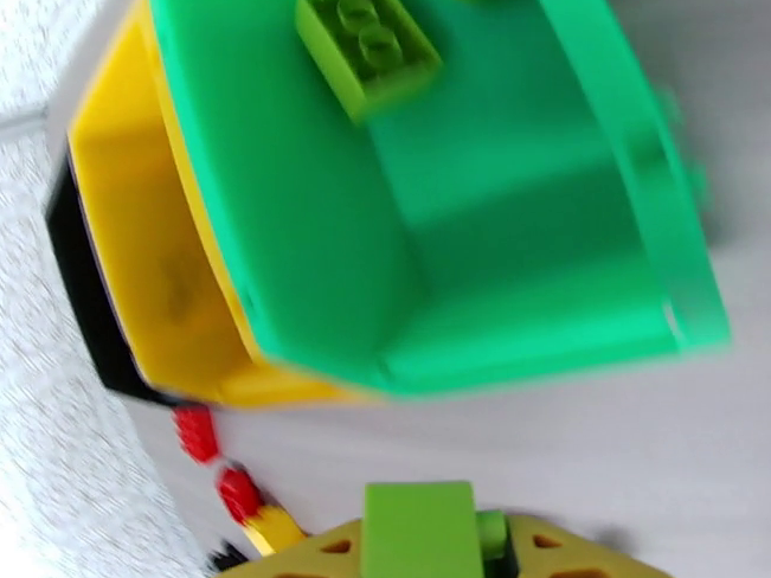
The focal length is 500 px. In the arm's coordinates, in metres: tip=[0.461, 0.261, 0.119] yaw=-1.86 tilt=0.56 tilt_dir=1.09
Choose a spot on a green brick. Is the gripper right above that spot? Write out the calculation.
Green brick: at (418, 557)
Where the gripper would land: (604, 340)
Gap right in the image ~ 0.004 m
Gap up in the image ~ 0.016 m (measured in the arm's xy plane; from this camera angle, the point appears below the landing spot)
Image right, in the arm's axes = (cos(yaw), sin(yaw)) = (cos(-1.86), sin(-1.86)) = (-0.285, -0.958)
Image up, in the arm's axes = (-sin(yaw), cos(yaw)) = (0.958, -0.285)
Move = gap right * image right + gap up * image up = 0.004 * (-0.285, -0.958) + 0.016 * (0.958, -0.285) = (0.014, -0.008) m
Target = tip + move = (0.461, 0.261) + (0.014, -0.008) = (0.475, 0.253) m
Distance to move = sqrt(0.014**2 + (-0.008)**2) = 0.016 m
Lined up (within 0.02 m)? 0.016 < 0.02, so yes
